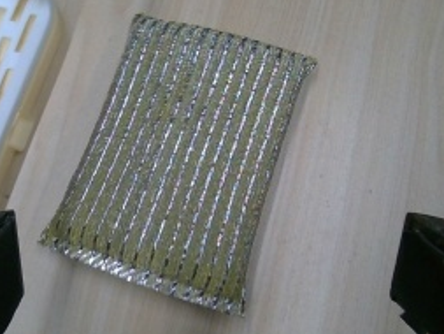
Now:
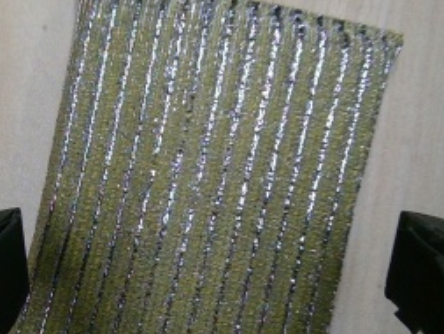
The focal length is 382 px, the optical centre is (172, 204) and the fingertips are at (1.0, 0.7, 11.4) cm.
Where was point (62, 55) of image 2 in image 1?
[117, 55]
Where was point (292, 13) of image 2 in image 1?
[252, 42]
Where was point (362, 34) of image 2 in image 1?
[292, 57]
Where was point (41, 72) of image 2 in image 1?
[103, 64]
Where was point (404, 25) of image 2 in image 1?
[318, 55]
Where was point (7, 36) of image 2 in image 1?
[87, 43]
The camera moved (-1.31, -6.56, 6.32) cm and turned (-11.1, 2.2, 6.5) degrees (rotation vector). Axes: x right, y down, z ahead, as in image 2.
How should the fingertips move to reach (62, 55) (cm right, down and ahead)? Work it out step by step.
Same point in image 1: (117, 55)
Lens distortion: small
Corrected for the turn = (117, 55) rotated by (11.1, -2.2, -6.5) degrees = (73, -31)
Shift in y = -31 − 55 = -86 px
Pixels from centre = -31 − 204 = -235 px
Depth = (focal length × move down − pixels from centre × move ahead) / shift = (382 × (-6.56) − (-235) × 6.32) / (-86) = (-2505.92 − (-1485.2)) / (-86) = -1020.72 / (-86) = 11.9 cm
Right of the camera = (x − centre x) × depth / focal length = (62 − 172) × 11.9 / 382 = -3.4 cm
Down from the camera = (y − centre y) × depth / focal length = (55 − 204) × 11.9 / 382 = -4.6 cm
From the fingertips = (right, down, depth) − fingertips = (-3.4, -4.6, 11.9) − (1.0, 0.7, 11.4) = (-4.4, -5.3, 0.5) cm
Between the fingers? no
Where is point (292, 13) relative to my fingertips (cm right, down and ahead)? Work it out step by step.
Same point in image 1: (252, 42)
Lens distortion: small
Corrected for the turn = (252, 42) rotated by (11.1, -2.2, -6.5) degrees = (220, -61)
Shift in y = -61 − 13 = -74 px
Pixels from centre = -61 − 204 = -265 px
Depth = (focal length × move down − pixels from centre × move ahead) / shift = (382 × (-6.56) − (-265) × 6.32) / (-74) = (-2505.92 − (-1674.8)) / (-74) = -831.12 / (-74) = 11.2 cm
Right of the camera = (x − centre x) × depth / focal length = (292 − 172) × 11.2 / 382 = 3.5 cm
Down from the camera = (y − centre y) × depth / focal length = (13 − 204) × 11.2 / 382 = -5.6 cm
From the fingertips = (right, down, depth) − fingertips = (3.5, -5.6, 11.2) − (1.0, 0.7, 11.4) = (2.5, -6.3, -0.2) cm
Between the fingers? no
